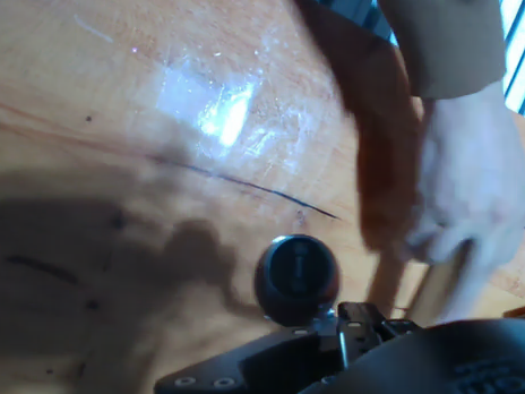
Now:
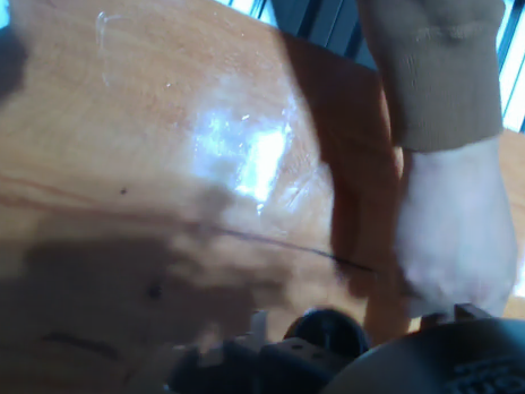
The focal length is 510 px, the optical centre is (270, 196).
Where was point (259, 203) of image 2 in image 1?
[226, 142]
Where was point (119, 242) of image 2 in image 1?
[82, 170]
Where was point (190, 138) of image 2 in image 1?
[159, 70]
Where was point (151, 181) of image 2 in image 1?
[117, 111]
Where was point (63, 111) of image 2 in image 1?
[30, 31]
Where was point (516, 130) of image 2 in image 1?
hidden
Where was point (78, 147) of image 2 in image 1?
[43, 70]
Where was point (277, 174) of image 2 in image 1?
[245, 115]
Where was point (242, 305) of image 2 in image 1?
[203, 241]
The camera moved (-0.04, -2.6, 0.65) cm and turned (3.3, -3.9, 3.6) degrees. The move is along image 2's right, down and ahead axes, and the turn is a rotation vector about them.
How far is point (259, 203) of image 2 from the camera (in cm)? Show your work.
Match in image 1: (226, 142)
Lens distortion: small
Corrected for the turn = (226, 142) rotated by (-3.3, 3.9, -3.6) degrees = (259, 173)
Disparity in y = 173 - 203 = -30 px
Pixels from centre = 173 - 196 = -23 px
Depth = (focal length * move down - pixels from centre * move ahead) / disparity = (510 * (-2.6) - (-23) * 0.65) / (-30) = (-1326 - (-14.95)) / (-30) = -1311.05 / (-30) = 43.7 cm
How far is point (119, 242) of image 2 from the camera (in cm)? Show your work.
Match in image 1: (82, 170)
Lens distortion: small
Corrected for the turn = (82, 170) rotated by (-3.3, 3.9, -3.6) degrees = (120, 210)
Disparity in y = 210 - 242 = -32 px
Pixels from centre = 210 - 196 = 14 px
Depth = (focal length * move down - pixels from centre * move ahead) / disparity = (510 * (-2.6) - 14 * 0.65) / (-32) = (-1326 - 9.1) / (-32) = -1335.1 / (-32) = 41.7 cm
